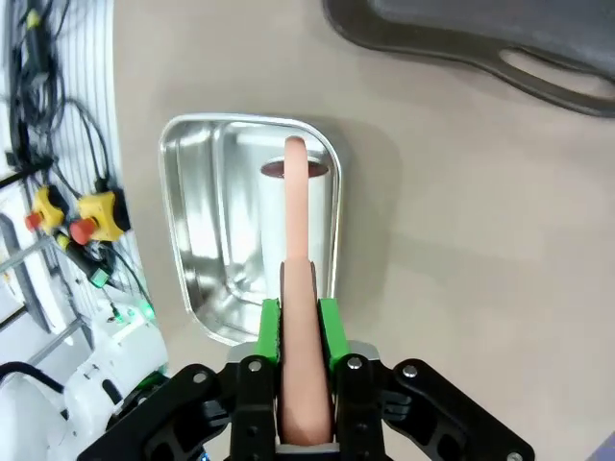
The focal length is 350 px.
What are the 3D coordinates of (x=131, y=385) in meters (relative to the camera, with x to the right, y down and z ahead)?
(-0.345, 0.290, 0.578)

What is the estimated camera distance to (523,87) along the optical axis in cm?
14.4

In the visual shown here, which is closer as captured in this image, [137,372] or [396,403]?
[396,403]

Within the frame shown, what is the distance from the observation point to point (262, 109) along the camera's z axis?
0.24 m

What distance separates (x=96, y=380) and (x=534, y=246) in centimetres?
67.9

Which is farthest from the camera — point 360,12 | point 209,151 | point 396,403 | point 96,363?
point 96,363

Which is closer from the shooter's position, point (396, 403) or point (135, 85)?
point (396, 403)

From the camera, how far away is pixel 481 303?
0.24m

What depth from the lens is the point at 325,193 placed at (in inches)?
7.96

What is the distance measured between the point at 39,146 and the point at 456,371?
2.731 feet

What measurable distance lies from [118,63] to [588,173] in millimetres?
388

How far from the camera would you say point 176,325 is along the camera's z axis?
393mm

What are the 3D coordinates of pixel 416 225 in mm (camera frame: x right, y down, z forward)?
(75, -8, 236)

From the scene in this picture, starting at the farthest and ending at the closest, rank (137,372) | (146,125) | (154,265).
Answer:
1. (137,372)
2. (154,265)
3. (146,125)

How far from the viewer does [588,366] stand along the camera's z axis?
0.23 metres

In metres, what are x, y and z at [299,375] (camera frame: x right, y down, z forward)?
(-0.003, 0.046, 0.110)

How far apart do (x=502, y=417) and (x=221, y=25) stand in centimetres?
43.2

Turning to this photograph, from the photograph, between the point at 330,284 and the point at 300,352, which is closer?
the point at 300,352

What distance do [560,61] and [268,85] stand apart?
0.20 m

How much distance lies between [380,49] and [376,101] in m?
0.04

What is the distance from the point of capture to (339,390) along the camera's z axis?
96 mm

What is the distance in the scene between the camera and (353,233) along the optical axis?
0.26 m

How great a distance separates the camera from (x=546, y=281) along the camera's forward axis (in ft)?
0.70
